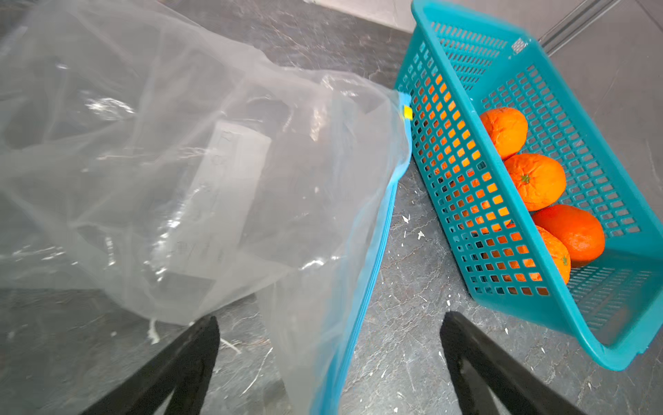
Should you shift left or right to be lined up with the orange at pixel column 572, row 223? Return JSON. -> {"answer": "right"}
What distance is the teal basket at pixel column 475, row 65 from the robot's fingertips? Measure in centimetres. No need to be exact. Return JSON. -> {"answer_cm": 42}
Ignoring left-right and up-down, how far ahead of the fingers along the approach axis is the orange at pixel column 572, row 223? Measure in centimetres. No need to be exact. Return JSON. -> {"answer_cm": 17}
